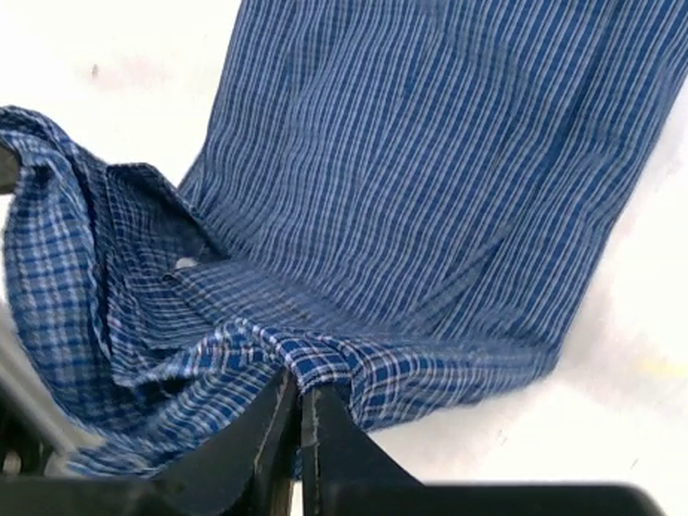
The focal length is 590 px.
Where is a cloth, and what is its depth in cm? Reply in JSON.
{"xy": [434, 130], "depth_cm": 29.7}
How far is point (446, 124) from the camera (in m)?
0.294
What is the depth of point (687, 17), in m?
0.244
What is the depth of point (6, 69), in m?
0.486
